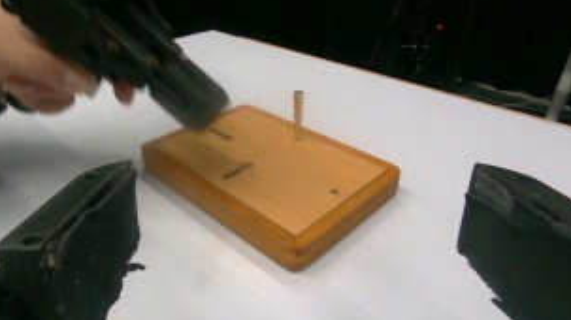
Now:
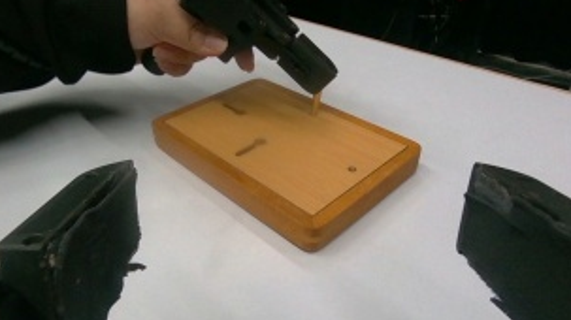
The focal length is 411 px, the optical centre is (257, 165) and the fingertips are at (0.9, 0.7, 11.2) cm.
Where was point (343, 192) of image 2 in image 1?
[326, 214]
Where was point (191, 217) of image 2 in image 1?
[179, 238]
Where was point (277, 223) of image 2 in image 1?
[263, 243]
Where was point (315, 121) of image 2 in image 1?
[299, 145]
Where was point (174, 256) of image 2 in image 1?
[161, 277]
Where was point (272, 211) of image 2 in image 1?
[257, 232]
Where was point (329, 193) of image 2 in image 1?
[313, 214]
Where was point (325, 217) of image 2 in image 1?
[308, 237]
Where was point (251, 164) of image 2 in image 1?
[238, 187]
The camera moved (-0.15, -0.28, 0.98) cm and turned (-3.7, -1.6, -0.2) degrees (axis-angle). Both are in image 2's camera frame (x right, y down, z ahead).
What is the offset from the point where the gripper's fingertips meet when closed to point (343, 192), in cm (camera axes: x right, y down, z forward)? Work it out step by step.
In image 1: (326, 214)
Lens distortion: small
Without the rotation = (326, 214) rotated by (3.7, 1.6, 0.2) degrees = (337, 188)
Disparity in x = 337 - 343 = -6 px, too small to triangulate
Depth by eye: about 24.8 cm
Right of the camera = (x - centre x) * depth / focal length = (343 - 257) * 24.8 / 411 = 5.2 cm
Down from the camera = (y - centre y) * depth / focal length = (192 - 165) * 24.8 / 411 = 1.6 cm
From the fingertips = (right, down, depth) - fingertips = (5.2, 1.6, 24.8) - (0.9, 0.7, 11.2) = (4.3, 0.9, 13.6) cm
Between the fingers? no
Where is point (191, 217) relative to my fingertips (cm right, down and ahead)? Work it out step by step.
In image 1: (179, 238)
Lens distortion: small
Without the rotation = (179, 238) rotated by (3.7, 1.6, 0.2) degrees = (191, 210)
Disparity in y = 210 - 217 = -7 px, too small to triangulate
Depth by eye: about 26.6 cm
Right of the camera = (x - centre x) * depth / focal length = (191 - 257) * 26.6 / 411 = -4.3 cm
Down from the camera = (y - centre y) * depth / focal length = (217 - 165) * 26.6 / 411 = 3.4 cm
From the fingertips = (right, down, depth) - fingertips = (-4.3, 3.4, 26.6) - (0.9, 0.7, 11.2) = (-5.2, 2.7, 15.4) cm
Between the fingers? no
